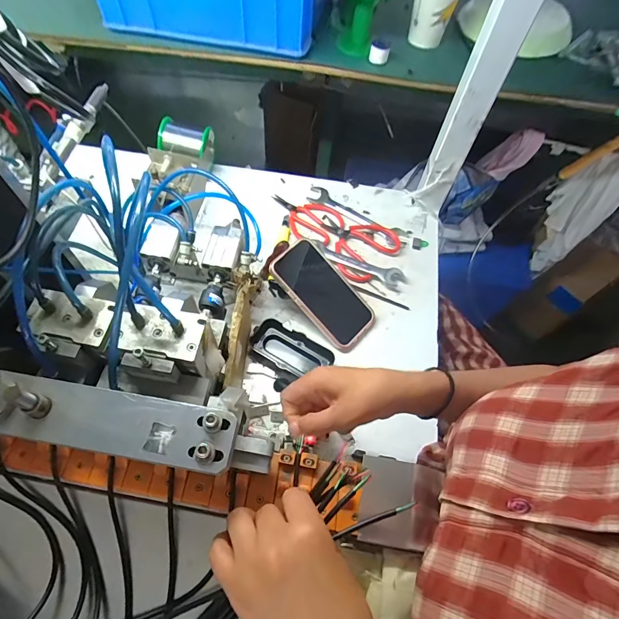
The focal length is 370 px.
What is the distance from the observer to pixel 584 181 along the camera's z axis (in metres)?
0.872

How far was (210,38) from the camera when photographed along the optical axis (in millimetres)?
574

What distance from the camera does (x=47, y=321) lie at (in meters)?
0.283

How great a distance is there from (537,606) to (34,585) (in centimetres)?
37.7

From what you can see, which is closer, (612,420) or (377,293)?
(612,420)

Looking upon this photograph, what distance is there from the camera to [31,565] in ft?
0.935

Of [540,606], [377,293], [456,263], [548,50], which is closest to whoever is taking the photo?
[540,606]

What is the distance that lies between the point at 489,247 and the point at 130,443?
107.0 centimetres

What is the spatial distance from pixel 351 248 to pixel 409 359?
19.5 cm

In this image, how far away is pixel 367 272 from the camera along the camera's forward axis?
557 millimetres

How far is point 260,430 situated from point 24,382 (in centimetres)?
24.9

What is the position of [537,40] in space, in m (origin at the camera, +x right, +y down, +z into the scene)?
(0.366, -0.428, 0.674)

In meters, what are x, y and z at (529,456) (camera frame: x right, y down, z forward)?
(0.140, 0.096, 0.235)

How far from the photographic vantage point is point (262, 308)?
52.4 cm

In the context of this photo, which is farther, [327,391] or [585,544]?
[327,391]

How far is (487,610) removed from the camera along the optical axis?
188 millimetres

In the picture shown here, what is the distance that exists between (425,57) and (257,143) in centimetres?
120.3

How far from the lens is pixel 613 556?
172mm

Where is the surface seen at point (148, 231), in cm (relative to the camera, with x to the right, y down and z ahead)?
(-19.8, -9.3, 45.1)

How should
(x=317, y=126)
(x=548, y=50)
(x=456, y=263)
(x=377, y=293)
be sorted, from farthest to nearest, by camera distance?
(x=317, y=126) > (x=456, y=263) > (x=548, y=50) > (x=377, y=293)

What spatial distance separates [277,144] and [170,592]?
1.670 m

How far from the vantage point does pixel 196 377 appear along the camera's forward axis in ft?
0.965

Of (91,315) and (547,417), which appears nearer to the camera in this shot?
(547,417)
